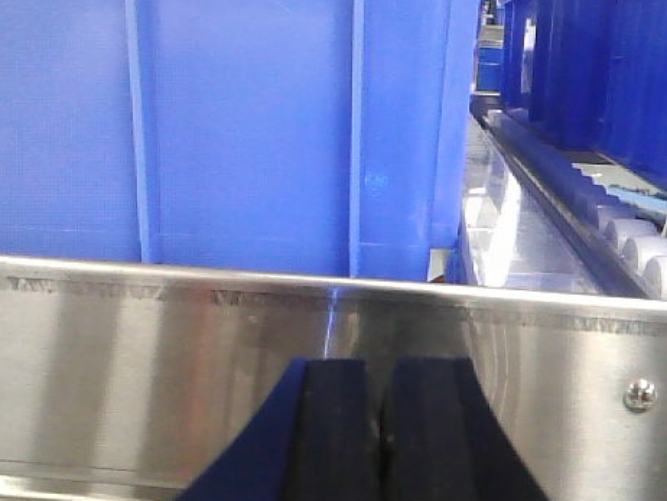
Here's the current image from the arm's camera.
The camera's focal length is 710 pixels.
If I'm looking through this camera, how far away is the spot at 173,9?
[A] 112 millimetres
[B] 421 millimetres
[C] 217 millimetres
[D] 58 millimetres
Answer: C
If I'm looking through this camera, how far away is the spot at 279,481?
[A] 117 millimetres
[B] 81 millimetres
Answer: B
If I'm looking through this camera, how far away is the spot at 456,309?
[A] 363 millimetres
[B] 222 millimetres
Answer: B
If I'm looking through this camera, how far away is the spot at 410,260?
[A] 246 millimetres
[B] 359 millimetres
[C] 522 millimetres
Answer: A
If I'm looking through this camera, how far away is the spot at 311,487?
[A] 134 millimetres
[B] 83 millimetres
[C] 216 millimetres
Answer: B
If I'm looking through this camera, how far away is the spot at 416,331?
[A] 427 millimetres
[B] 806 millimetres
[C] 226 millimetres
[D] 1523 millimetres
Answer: C
